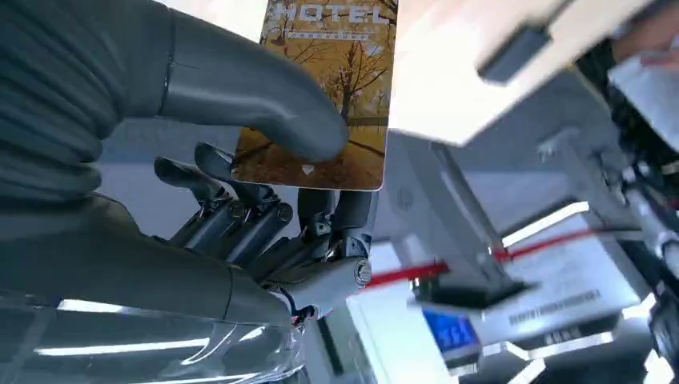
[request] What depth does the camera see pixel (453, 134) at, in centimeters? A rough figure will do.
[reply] 54 centimeters
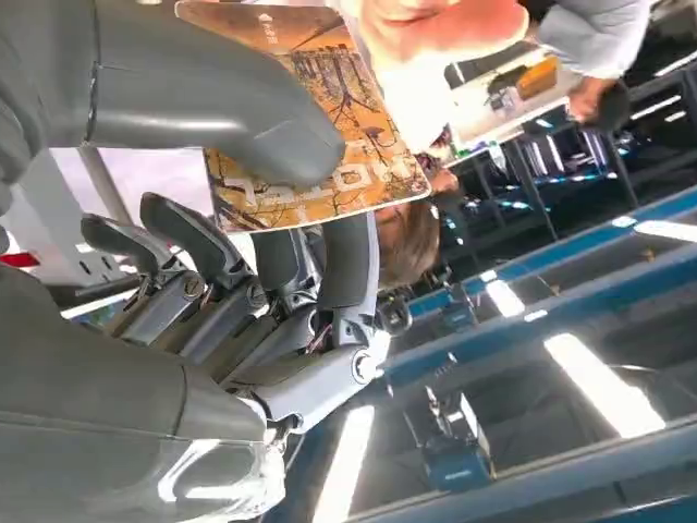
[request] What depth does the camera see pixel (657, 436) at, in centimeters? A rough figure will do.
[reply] 208 centimeters
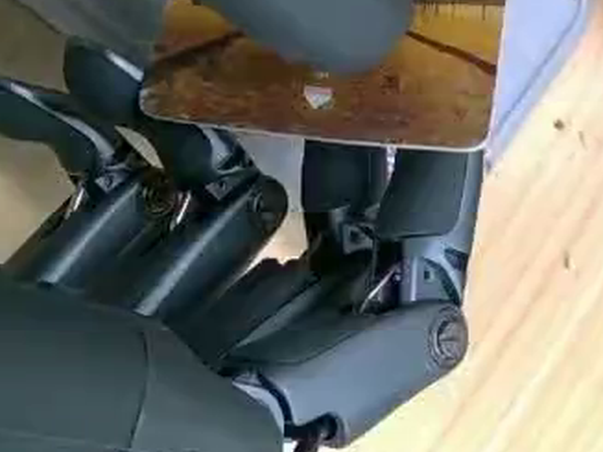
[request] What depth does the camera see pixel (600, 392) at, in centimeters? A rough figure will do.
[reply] 24 centimeters
